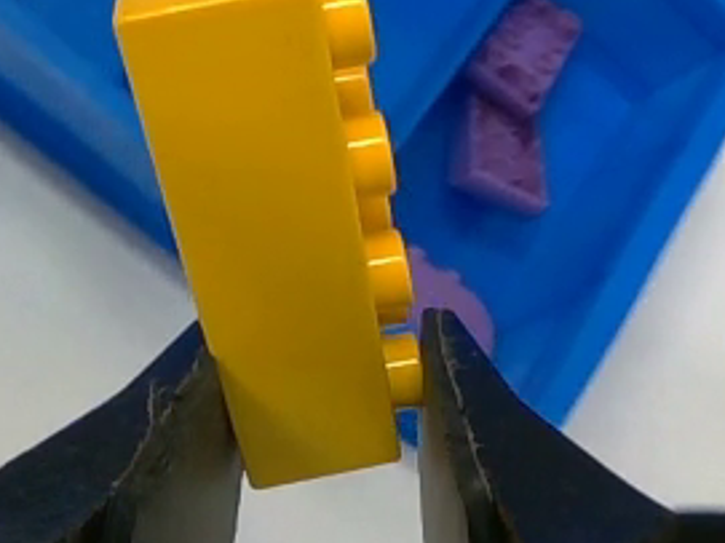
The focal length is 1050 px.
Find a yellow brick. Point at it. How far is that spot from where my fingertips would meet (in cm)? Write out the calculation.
Where the fingertips would meet: pixel (332, 331), depth ≈ 14.9 cm
Yellow brick: pixel (255, 193), depth ≈ 10.5 cm
Ahead = object depth - fingertip depth = 10.5 - 14.9 = -4.4 cm
Right of the fingertips ≈ -0.6 cm
Down from the fingertips ≈ -1.9 cm
Total distance = sqrt(ahead^2 + right^2 + down^2) = sqrt((-4.4)^2 + (-0.6)^2 + (-1.9)^2) = 4.8 cm
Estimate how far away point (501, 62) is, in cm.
41.0
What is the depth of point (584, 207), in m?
0.42
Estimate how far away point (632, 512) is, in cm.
7.8
